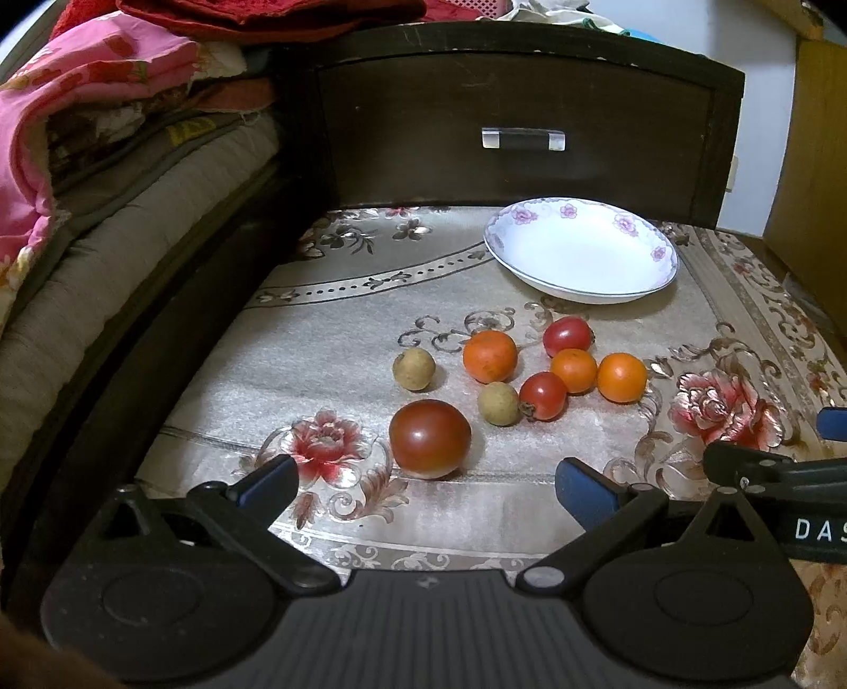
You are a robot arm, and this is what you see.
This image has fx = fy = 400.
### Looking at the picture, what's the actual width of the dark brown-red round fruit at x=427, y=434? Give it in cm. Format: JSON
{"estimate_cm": 4.1}

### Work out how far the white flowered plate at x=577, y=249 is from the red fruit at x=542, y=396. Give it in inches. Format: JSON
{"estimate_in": 7.9}

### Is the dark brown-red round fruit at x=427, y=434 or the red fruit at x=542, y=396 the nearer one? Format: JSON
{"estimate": "dark brown-red round fruit"}

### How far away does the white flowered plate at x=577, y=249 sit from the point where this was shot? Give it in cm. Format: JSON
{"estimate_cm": 34.9}

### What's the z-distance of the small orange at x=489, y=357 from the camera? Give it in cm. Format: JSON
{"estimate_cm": 24.0}

